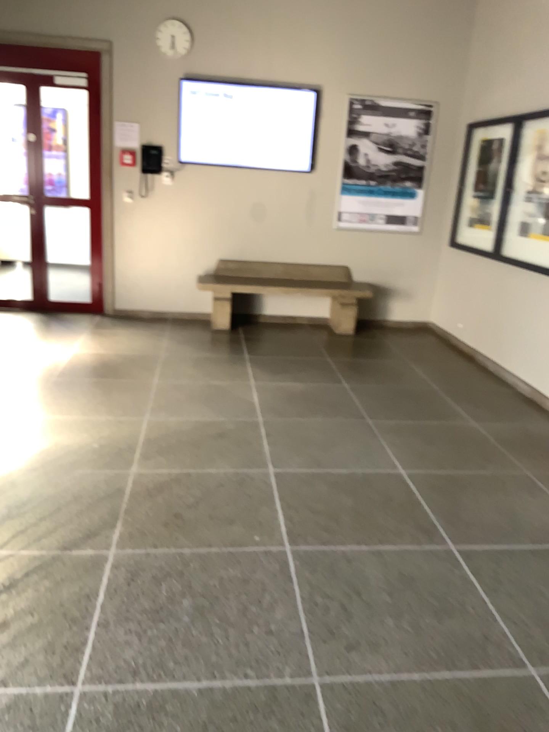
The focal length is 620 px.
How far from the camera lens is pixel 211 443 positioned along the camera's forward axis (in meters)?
3.40

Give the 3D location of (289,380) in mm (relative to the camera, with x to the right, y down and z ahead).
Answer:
(96, 121, 4523)

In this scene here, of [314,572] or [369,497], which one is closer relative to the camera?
[314,572]

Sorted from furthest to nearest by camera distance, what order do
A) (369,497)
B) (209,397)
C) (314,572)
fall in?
(209,397)
(369,497)
(314,572)

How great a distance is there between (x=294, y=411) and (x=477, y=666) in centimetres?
216

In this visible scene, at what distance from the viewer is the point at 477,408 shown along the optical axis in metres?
4.23

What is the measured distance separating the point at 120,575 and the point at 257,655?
2.07ft

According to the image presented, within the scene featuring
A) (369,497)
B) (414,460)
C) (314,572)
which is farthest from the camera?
(414,460)

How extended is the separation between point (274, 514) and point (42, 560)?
0.96 m

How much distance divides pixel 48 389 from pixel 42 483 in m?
1.27

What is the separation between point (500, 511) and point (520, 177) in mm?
2957

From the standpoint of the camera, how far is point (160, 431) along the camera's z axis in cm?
350

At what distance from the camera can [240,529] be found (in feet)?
8.52

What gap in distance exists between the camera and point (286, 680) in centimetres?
183

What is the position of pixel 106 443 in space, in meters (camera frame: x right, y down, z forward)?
(-0.91, 0.43, 3.31)

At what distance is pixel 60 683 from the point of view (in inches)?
69.9

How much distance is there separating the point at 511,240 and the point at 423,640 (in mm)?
3622

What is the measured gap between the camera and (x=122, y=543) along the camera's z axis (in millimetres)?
2443

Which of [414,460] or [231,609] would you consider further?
[414,460]

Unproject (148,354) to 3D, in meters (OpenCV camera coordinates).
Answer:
(-1.01, -0.07, 4.91)

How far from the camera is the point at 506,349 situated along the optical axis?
486cm

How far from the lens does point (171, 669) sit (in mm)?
1847

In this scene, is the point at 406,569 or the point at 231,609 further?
the point at 406,569
